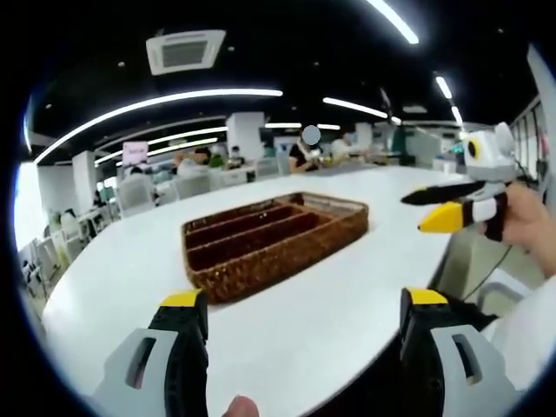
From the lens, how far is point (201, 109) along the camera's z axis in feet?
11.232

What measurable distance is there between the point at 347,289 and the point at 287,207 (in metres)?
0.267

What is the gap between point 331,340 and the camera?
0.143 m

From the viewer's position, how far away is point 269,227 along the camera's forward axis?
0.324 meters

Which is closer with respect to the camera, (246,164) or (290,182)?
(290,182)

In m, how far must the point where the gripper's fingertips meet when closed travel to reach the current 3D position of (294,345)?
0.077

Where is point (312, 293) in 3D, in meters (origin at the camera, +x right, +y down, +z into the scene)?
(0.021, 0.099, 0.214)

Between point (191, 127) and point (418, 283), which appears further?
point (191, 127)

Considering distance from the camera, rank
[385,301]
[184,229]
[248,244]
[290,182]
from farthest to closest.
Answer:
[290,182] > [184,229] > [248,244] > [385,301]

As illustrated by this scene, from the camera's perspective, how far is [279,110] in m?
3.917

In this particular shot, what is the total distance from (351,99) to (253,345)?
462.5 centimetres

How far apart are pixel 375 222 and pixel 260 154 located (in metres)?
3.820

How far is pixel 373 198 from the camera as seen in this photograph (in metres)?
0.586

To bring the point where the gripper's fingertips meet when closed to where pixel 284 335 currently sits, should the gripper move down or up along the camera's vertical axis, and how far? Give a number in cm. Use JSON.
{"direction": "down", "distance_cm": 7.2}

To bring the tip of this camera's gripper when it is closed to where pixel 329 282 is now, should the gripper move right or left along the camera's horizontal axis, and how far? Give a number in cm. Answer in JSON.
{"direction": "right", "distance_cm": 4.8}

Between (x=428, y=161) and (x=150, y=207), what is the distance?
5.362m

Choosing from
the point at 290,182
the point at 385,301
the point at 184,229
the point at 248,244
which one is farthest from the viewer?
the point at 290,182

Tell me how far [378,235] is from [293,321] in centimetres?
24.5

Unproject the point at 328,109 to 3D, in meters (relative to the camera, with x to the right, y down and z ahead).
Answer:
(0.837, -2.566, 4.007)

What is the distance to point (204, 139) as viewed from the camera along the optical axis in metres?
4.021

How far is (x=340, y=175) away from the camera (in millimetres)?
1116

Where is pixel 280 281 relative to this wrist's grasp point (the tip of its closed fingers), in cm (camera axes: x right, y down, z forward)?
(-1.8, 4.4, 11.7)

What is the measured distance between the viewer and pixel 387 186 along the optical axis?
2.483 feet

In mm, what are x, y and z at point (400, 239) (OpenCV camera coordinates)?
(203, 50, 310)

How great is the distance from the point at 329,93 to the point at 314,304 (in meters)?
4.389

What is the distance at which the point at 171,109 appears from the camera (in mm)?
3133

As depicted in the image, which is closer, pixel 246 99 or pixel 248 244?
pixel 248 244
